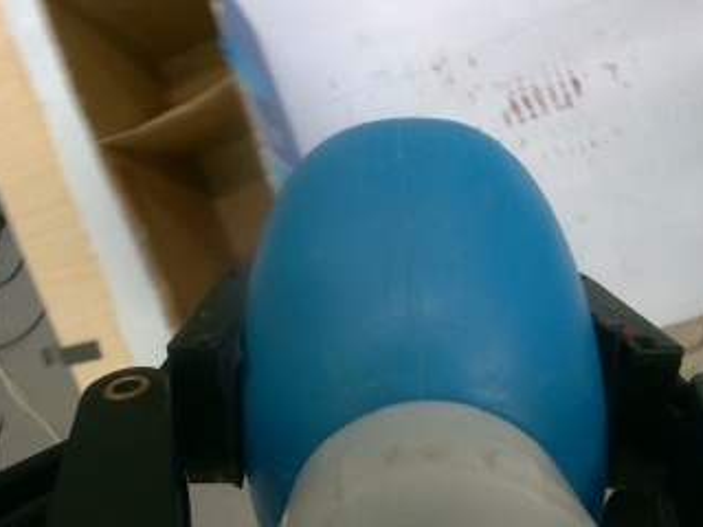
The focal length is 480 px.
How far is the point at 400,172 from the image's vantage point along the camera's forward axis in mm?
84

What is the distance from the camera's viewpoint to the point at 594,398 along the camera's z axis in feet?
0.245

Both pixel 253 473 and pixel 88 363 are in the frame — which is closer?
pixel 253 473

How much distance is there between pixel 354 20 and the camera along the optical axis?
433 mm

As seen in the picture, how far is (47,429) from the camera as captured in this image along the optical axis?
1.305m

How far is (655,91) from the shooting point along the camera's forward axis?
429 mm

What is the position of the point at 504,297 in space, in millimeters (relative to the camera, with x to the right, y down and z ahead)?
(23, 5, 72)

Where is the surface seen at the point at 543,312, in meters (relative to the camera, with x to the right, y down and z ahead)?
(0.030, 0.008, 0.074)

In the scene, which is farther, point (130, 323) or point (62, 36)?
point (130, 323)

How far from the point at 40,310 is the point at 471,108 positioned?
1260mm

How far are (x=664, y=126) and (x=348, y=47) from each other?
0.298m

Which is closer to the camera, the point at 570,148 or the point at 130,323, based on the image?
the point at 570,148

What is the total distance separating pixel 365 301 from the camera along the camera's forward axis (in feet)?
0.235

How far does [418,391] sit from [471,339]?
0.011 meters

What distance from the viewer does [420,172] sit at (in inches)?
3.30

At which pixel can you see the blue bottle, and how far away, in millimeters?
(420, 330), 69 millimeters

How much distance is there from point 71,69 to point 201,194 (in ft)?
0.511

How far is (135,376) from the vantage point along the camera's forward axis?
0.232 ft

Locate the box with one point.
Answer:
[161, 143]
